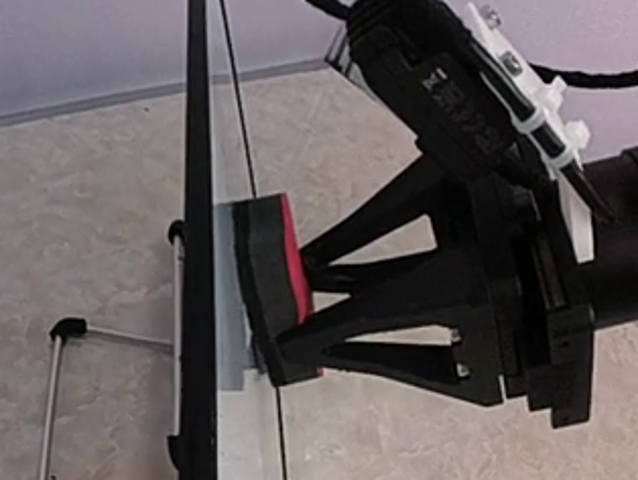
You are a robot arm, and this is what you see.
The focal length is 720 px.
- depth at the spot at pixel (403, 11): 16.7 cm
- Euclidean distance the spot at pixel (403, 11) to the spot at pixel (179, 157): 50.8 cm
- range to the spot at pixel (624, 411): 63.2 cm
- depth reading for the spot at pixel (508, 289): 20.5 cm
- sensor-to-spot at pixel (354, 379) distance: 53.0 cm
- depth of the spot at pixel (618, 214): 21.2 cm
